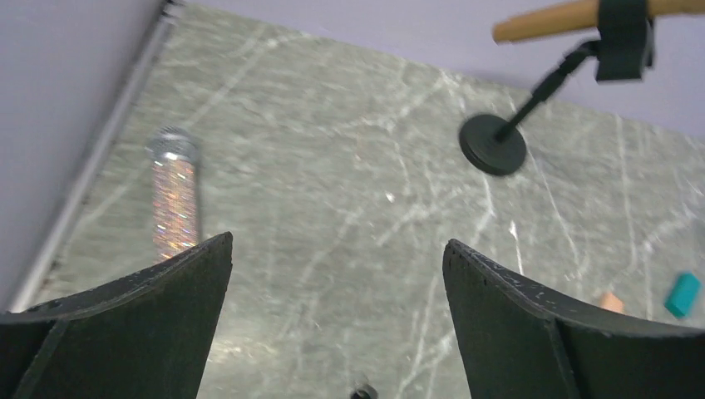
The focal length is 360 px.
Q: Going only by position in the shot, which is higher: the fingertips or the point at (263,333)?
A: the fingertips
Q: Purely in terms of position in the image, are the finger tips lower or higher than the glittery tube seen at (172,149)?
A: lower
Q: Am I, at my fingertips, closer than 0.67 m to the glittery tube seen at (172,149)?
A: yes
